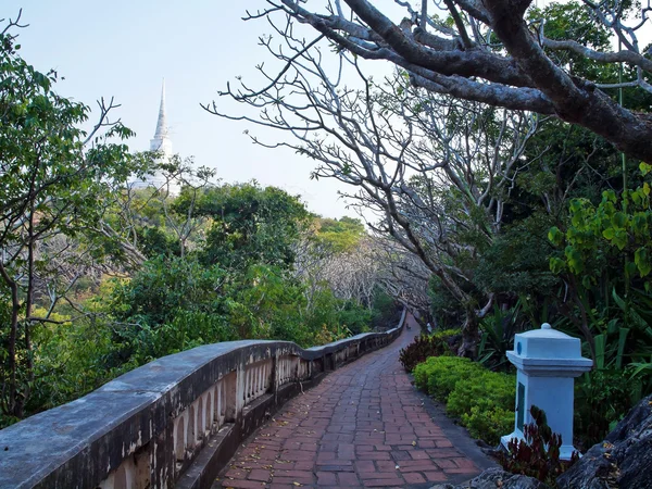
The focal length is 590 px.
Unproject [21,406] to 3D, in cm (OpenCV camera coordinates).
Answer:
(-332, 177, 642)

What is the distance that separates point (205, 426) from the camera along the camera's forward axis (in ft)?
12.7

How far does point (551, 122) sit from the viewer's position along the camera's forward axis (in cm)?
1229

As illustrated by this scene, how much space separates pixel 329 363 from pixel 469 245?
4132mm

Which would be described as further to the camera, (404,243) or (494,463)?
(404,243)

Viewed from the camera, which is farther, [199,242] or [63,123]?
[199,242]

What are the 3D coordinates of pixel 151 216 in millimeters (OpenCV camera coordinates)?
(-5323, -846, 18000)

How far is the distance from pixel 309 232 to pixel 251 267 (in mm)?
13733

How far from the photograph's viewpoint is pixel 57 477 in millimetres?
1639

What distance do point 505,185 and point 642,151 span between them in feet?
34.6

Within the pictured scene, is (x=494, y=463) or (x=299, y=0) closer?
(x=494, y=463)

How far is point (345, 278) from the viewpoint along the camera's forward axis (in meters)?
35.1

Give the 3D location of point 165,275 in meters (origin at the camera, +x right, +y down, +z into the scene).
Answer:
(-2.83, 0.55, 10.41)

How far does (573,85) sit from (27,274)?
6461mm

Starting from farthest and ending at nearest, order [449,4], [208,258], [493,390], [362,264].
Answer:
[362,264] > [208,258] > [493,390] > [449,4]

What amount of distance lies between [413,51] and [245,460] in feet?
10.3

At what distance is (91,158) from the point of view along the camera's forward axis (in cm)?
680

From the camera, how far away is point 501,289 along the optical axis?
8.69 meters

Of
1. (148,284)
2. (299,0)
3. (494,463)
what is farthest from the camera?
(148,284)

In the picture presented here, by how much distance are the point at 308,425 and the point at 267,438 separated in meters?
0.95

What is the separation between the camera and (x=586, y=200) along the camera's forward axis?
628cm

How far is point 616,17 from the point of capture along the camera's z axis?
6.45 meters

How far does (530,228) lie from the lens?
7730 millimetres
